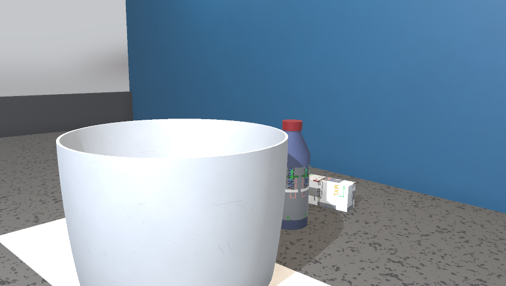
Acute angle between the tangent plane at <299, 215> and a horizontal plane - 90°
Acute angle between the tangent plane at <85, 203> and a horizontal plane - 88°
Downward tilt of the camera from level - 11°
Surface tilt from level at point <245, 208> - 87°
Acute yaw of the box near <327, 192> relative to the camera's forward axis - 54°
